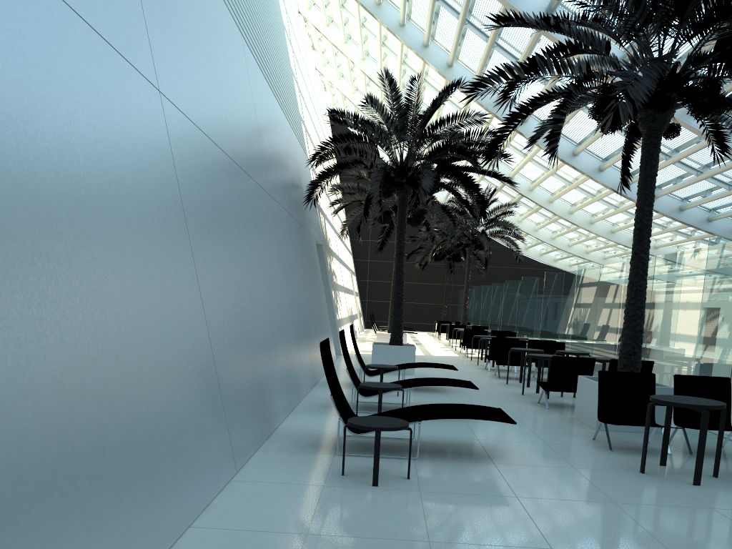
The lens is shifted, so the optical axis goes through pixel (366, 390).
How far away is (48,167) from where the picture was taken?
10.2 feet

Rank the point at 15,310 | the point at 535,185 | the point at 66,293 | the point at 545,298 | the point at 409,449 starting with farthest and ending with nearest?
the point at 535,185 > the point at 545,298 > the point at 409,449 > the point at 66,293 > the point at 15,310

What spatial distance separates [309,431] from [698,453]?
4151 millimetres

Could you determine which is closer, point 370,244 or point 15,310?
point 15,310

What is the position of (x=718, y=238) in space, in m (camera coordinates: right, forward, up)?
(4.62, 8.15, 1.99)

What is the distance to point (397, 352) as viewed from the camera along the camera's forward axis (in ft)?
46.6

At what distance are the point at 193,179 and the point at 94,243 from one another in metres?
2.49

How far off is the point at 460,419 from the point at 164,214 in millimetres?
5266

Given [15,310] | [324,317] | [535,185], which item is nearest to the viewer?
[15,310]

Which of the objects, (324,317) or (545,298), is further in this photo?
(545,298)

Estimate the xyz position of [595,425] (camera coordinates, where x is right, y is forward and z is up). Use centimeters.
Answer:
(316, 859, -49)

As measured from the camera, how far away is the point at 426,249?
34718 millimetres

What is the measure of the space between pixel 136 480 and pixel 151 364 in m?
0.84

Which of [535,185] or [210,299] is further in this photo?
[535,185]

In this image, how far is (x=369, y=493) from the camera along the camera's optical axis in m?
5.18

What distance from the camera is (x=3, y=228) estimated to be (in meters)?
2.66

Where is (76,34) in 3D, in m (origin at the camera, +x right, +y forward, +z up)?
(-1.73, 3.72, 2.12)

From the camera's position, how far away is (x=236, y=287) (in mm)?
6732

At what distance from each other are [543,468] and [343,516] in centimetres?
261

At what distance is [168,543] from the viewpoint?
383cm

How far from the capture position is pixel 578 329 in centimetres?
1397

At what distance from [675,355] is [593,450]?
3820 millimetres

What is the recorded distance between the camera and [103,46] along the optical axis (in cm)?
410
